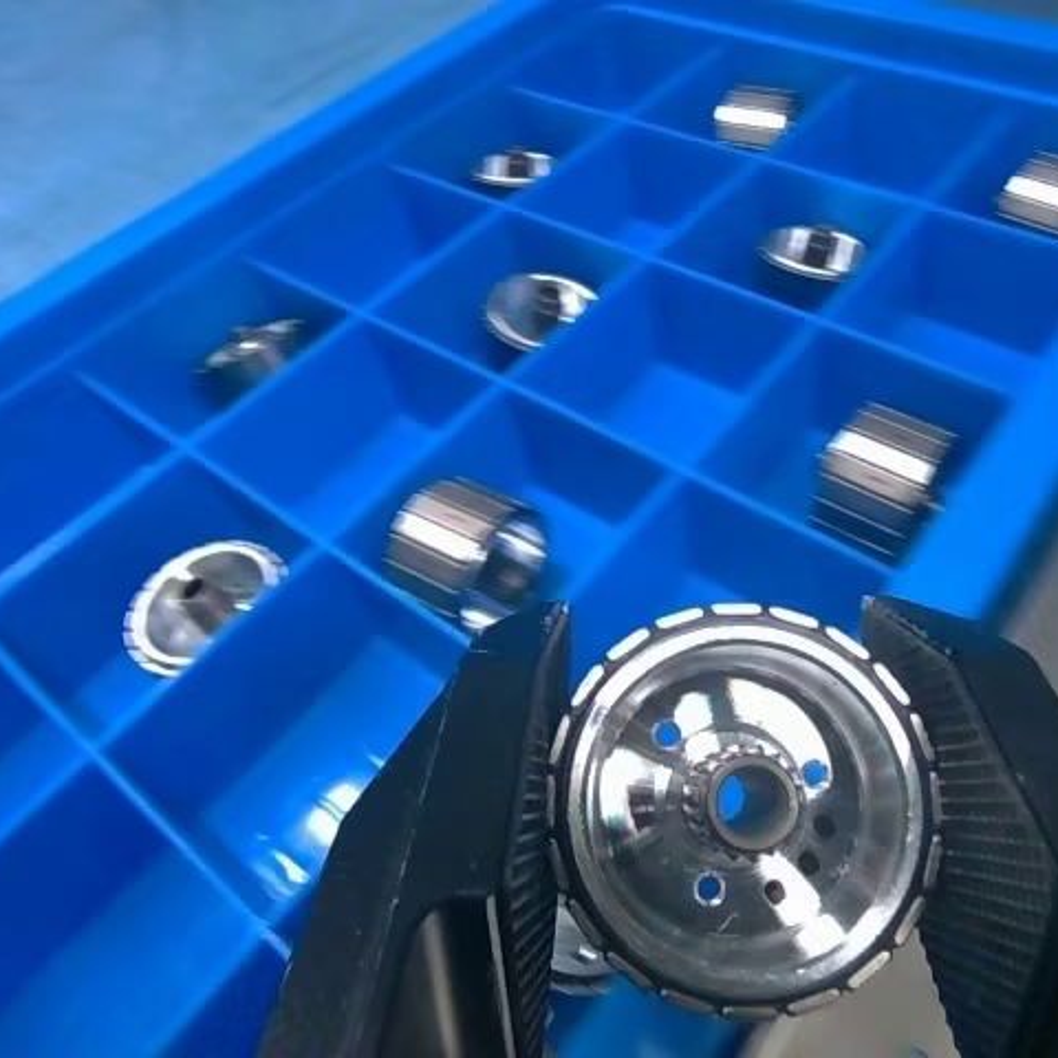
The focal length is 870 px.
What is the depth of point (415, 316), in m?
0.24
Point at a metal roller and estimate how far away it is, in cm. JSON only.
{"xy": [468, 545], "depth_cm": 19.1}
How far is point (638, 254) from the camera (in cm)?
23.4
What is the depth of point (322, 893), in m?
0.06
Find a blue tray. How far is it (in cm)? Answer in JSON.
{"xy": [126, 794], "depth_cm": 16.4}
